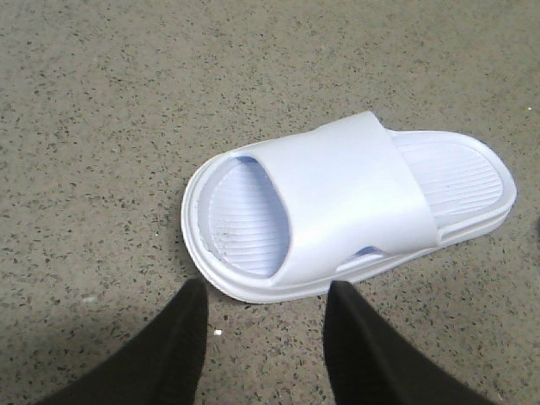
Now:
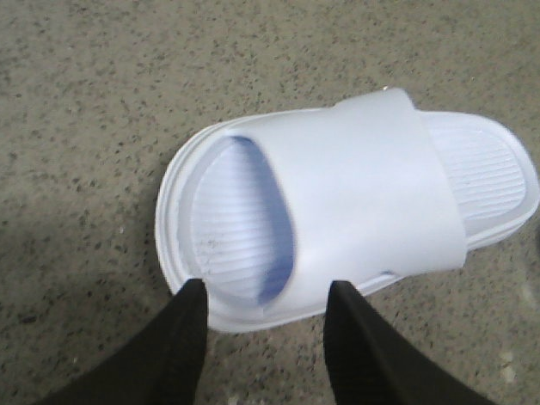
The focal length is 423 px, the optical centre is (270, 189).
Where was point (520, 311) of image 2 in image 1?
[518, 296]
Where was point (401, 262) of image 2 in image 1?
[381, 237]
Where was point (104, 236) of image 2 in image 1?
[144, 239]
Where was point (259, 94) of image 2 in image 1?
[260, 130]
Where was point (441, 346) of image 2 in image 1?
[441, 325]
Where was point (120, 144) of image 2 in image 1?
[152, 172]
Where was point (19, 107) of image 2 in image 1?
[77, 151]
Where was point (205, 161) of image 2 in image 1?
[217, 174]
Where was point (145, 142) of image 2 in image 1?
[171, 170]
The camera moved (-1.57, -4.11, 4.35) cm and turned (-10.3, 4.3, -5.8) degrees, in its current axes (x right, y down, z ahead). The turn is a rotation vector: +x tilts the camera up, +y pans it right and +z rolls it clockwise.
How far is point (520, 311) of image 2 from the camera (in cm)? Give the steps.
Same point in image 1: (518, 296)
Lens distortion: small
Without the rotation = (518, 296) rotated by (10.3, -4.3, 5.8) degrees = (463, 236)
Parallax in y = 236 - 311 = -75 px
Pixels from centre = 236 - 189 = 47 px
Depth = (focal length × move down - pixels from centre × move ahead) / parallax = (423 × (-4.11) - 47 × 4.35) / (-75) = (-1738.53 - 204.45) / (-75) = -1942.98 / (-75) = 25.9 cm
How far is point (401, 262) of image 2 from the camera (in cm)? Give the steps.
Same point in image 1: (381, 237)
Lens distortion: small
Without the rotation = (381, 237) rotated by (10.3, -4.3, 5.8) degrees = (346, 170)
Parallax in y = 170 - 262 = -92 px
Pixels from centre = 170 - 189 = -19 px
Depth = (focal length × move down - pixels from centre × move ahead) / parallax = (423 × (-4.11) - (-19) × 4.35) / (-92) = (-1738.53 - (-82.65)) / (-92) = -1655.88 / (-92) = 18.0 cm
